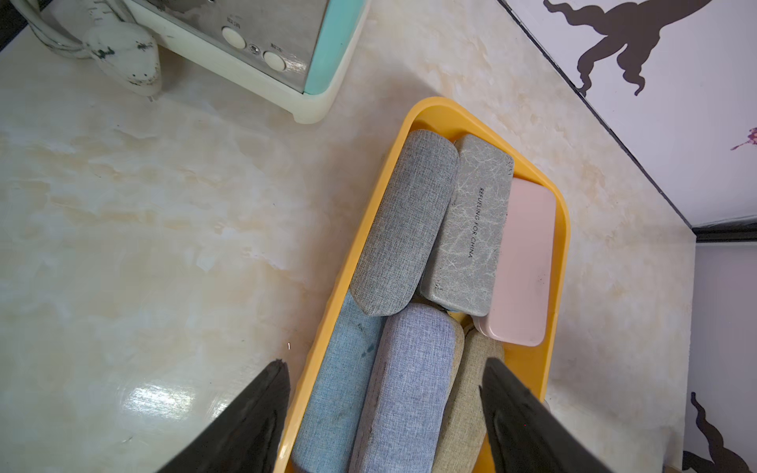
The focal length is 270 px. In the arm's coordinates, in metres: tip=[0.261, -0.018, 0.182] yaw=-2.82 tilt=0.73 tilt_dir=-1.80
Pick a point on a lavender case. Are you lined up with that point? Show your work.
Lavender case: pixel (410, 389)
Spot straight below the gripper: (319, 325)
Gap right in the picture ≈ 0.067 m
Gap up in the picture ≈ -0.046 m
Picture right, in the arm's axes = (cos(yaw), sin(yaw)) = (cos(-2.82), sin(-2.82)) = (-0.949, -0.316)
Picture up, in the arm's axes = (-sin(yaw), cos(yaw)) = (0.316, -0.949)
Move = gap right × picture right + gap up × picture up = 0.067 × (-0.949, -0.316) + (-0.046) × (0.316, -0.949) = (-0.078, 0.022) m
New position = tip + move = (0.261, -0.018) + (-0.078, 0.022) = (0.183, 0.004) m
Distance to move = √((-0.078)² + 0.022²) = 0.081 m
Lined up (within 0.02 m)? 0.081 ≥ 0.02, so no
